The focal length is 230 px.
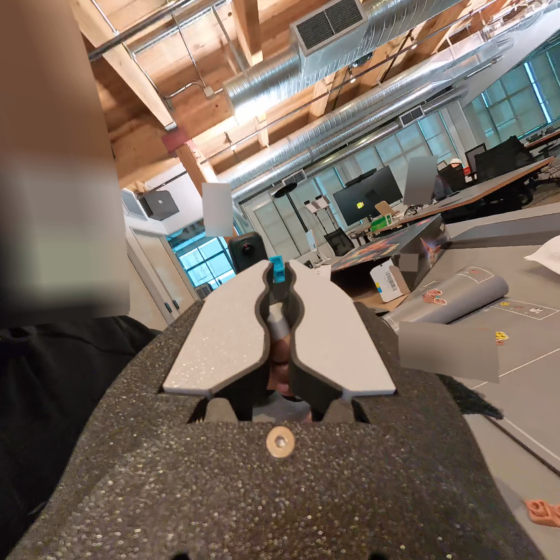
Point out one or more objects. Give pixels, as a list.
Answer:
- small teal brick (278, 271)

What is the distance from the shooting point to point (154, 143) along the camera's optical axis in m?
3.064

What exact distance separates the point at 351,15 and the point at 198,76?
1821 mm

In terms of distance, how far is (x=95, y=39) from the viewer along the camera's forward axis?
1.825 m

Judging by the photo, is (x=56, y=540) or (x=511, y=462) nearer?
(x=56, y=540)

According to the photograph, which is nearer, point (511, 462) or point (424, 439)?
point (424, 439)

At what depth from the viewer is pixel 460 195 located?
8.083 ft

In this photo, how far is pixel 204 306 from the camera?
0.092 m

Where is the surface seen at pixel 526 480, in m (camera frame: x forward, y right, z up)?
(0.120, 0.126, -0.103)

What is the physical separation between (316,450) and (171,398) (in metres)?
0.038

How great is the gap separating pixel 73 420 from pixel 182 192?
4843mm

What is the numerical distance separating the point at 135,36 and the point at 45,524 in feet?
11.370

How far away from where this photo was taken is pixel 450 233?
0.652m

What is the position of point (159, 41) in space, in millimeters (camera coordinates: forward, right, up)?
(2383, -1223, 2418)

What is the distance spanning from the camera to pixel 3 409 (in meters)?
0.188

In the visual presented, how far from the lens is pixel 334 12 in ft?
7.310

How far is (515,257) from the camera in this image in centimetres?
34.2
